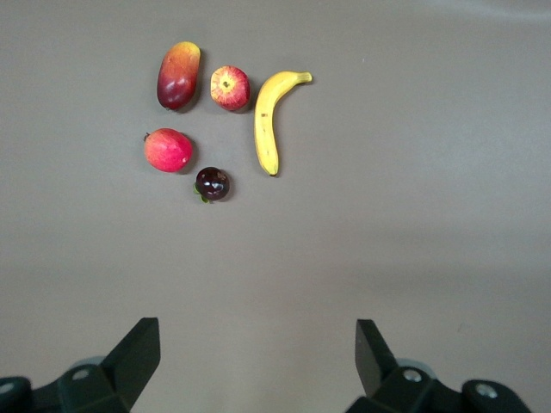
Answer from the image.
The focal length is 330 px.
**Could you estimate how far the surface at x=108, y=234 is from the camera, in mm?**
653

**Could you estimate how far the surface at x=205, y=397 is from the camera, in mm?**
669

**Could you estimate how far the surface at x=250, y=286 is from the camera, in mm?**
643

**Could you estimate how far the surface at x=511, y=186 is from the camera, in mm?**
597

